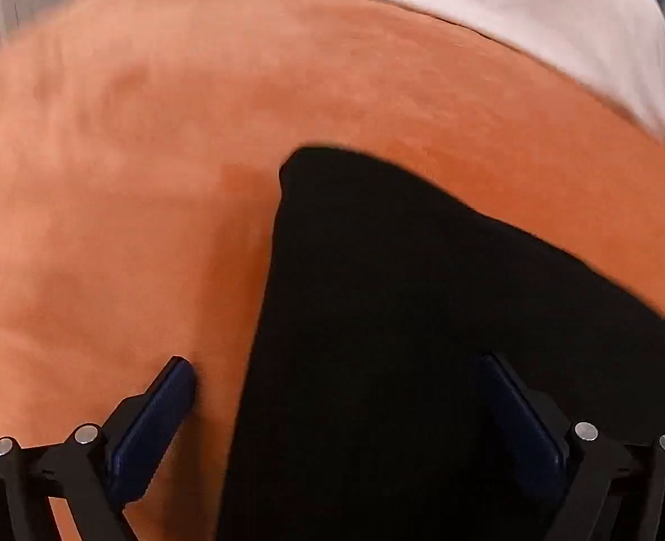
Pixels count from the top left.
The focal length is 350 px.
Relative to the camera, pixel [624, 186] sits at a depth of 28.6 cm.
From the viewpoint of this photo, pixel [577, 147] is 29.7 cm away.
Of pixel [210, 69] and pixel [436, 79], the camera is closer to pixel [210, 69].
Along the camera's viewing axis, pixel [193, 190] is 16.3 cm out.
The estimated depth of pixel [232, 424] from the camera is 11.4 cm.
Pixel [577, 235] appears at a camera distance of 20.8 cm.
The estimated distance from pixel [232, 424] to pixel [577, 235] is 25.0 cm.
